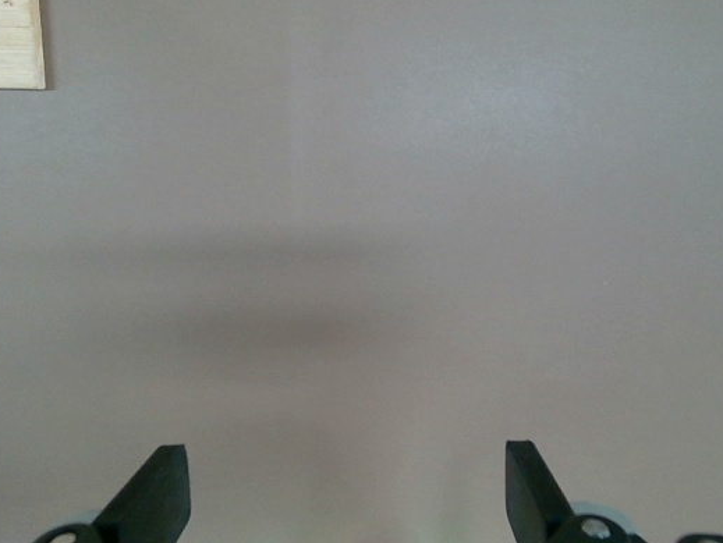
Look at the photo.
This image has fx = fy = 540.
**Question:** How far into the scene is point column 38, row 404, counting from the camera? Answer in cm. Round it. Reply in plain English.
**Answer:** The distance from the camera to point column 38, row 404 is 69cm.

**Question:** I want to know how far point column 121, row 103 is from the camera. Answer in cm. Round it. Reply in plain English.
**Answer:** In this image, the depth of point column 121, row 103 is roughly 61cm.

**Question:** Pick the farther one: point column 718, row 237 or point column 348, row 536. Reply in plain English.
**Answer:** Between point column 718, row 237 and point column 348, row 536, the more distant from the lens is point column 348, row 536.

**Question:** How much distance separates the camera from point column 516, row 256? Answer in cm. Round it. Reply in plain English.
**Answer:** The depth of point column 516, row 256 is 62cm.

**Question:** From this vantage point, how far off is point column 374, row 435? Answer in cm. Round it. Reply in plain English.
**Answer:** The distance from the camera to point column 374, row 435 is 68cm.

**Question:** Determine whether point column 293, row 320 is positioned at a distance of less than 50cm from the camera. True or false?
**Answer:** False

